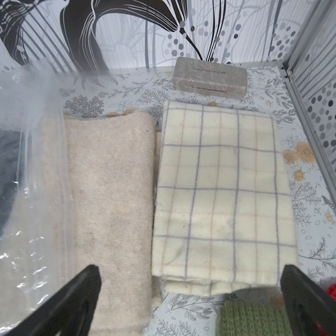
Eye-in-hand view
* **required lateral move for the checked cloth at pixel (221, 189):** right
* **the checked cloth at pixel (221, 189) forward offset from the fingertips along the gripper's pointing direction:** 18.1 cm
